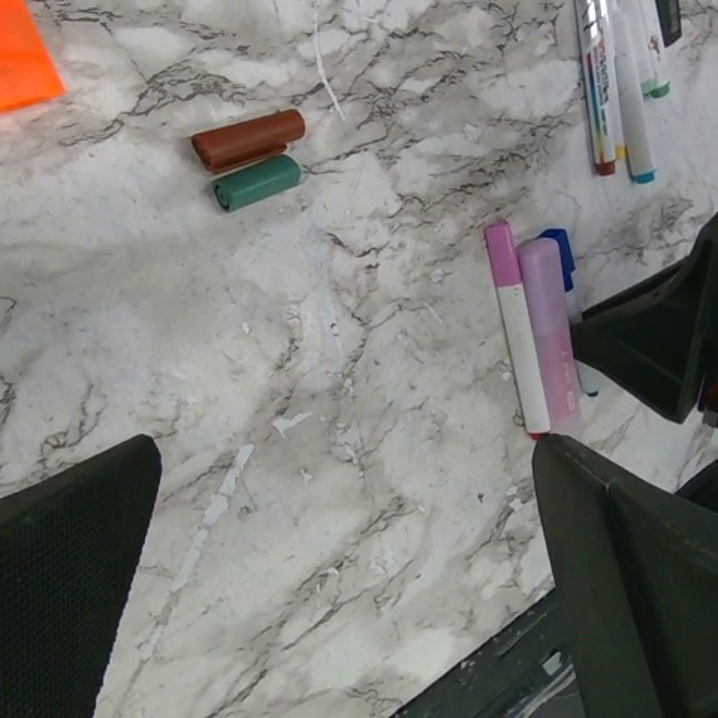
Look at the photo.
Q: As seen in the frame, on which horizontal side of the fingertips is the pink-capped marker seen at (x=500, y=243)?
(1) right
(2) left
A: 1
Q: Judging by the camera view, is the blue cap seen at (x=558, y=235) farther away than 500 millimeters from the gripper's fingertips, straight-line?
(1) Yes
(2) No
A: 2
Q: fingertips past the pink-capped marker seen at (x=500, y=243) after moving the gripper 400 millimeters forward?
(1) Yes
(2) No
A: 1
